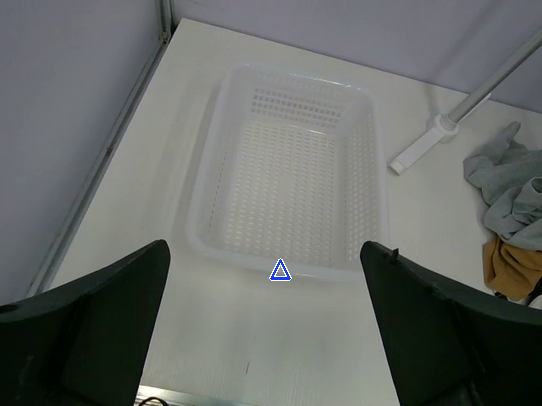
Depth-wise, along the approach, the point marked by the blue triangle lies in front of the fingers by 12cm.
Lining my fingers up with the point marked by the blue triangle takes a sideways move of 1cm to the right.
